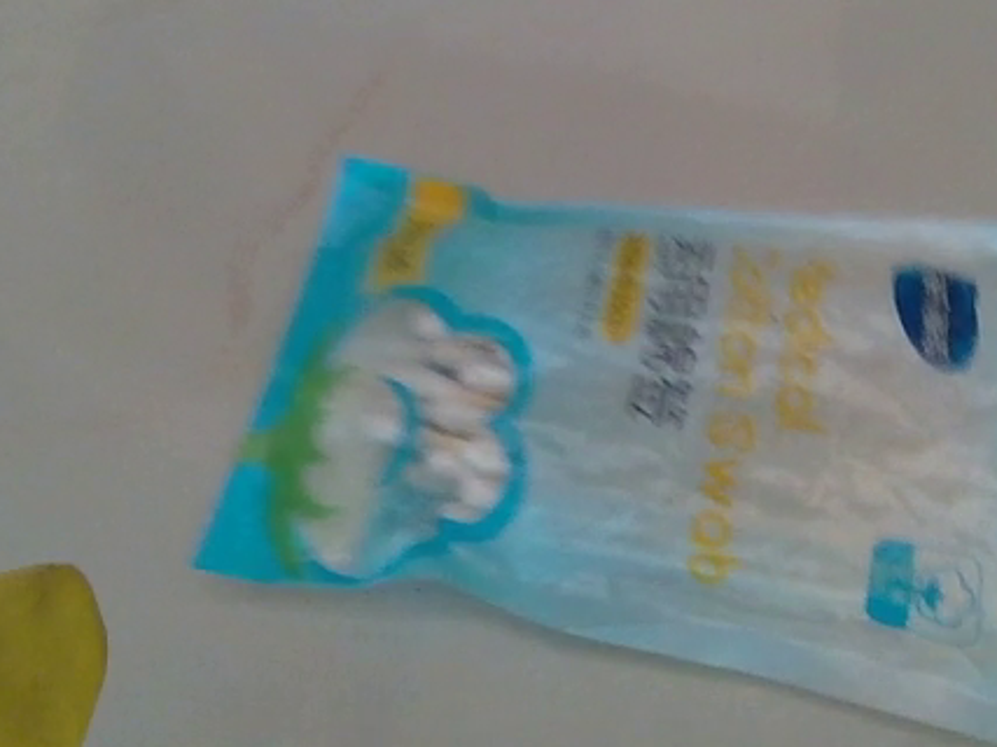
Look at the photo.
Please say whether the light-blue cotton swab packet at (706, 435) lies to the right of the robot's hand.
yes

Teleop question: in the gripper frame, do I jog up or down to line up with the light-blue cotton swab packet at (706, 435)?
down

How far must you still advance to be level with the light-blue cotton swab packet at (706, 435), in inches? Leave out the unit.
2.6

